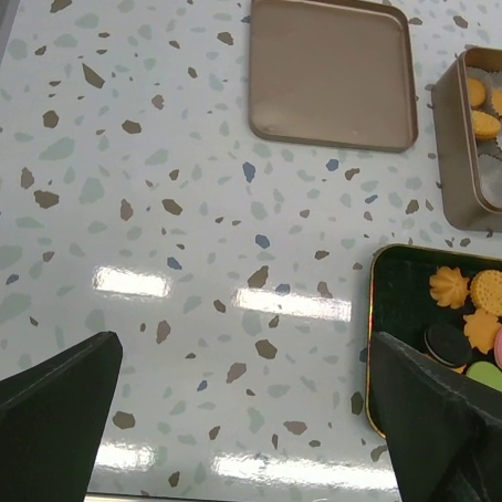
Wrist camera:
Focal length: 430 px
From the camera's point of view, which way should the gripper move to get away from the dark round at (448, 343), left or right?
Left.

Assuming grippers parked at each side edge of the image and the closer one picks things up, will the left gripper pick up the dark round?
No.

In the unaltered camera image, is the orange cookie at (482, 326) to the right or left of the gripper?
Right.

